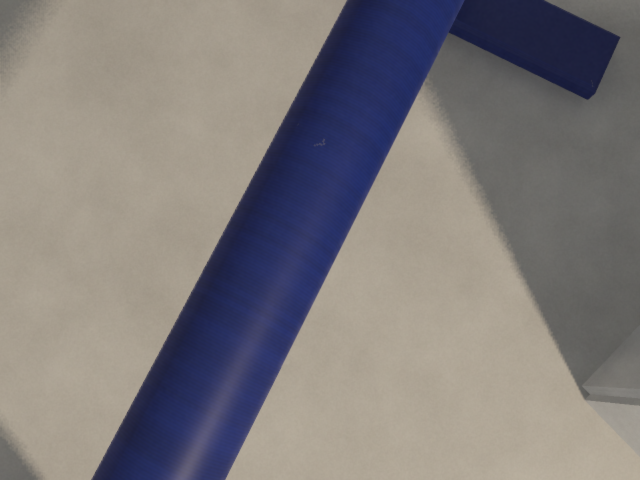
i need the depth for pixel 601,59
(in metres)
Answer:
About 0.33 meters
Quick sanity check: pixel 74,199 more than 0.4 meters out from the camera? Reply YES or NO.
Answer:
NO
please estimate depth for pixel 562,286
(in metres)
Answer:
About 0.32 meters
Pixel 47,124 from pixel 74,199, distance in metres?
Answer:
About 0.04 meters
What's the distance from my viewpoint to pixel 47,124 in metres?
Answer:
About 0.32 meters
